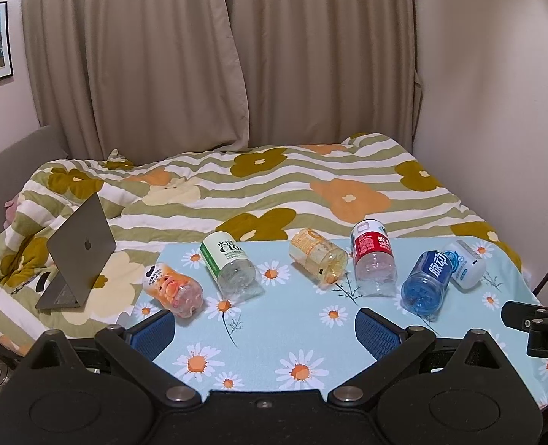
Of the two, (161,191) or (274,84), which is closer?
(161,191)

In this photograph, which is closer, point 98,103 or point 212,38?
point 212,38

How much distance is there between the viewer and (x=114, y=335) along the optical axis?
82 millimetres

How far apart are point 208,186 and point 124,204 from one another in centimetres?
35.5

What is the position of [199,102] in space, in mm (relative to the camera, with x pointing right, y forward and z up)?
(-374, 1340, 623)

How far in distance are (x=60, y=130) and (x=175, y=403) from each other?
1.896 meters

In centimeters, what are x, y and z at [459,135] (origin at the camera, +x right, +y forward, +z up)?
(83.9, 104.1, 40.9)

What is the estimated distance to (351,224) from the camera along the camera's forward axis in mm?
873

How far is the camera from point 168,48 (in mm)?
1173

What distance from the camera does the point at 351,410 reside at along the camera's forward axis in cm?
5.3

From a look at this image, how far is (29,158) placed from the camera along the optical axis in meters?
1.035

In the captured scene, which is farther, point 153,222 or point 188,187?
point 188,187

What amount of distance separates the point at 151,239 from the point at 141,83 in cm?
96.1

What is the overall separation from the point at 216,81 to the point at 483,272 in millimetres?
1348

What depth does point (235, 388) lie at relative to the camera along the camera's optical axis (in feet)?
0.960

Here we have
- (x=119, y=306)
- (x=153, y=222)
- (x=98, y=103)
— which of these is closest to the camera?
(x=119, y=306)

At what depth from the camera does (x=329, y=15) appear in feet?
3.816

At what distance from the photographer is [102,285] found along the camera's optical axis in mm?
684

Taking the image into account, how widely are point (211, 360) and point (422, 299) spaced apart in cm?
29.9

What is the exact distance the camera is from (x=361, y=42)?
50.02 inches

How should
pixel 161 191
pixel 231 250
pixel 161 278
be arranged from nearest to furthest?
pixel 161 278
pixel 231 250
pixel 161 191

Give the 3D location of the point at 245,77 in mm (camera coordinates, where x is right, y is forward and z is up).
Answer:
(-138, 1307, 742)

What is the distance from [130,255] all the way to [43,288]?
334 mm
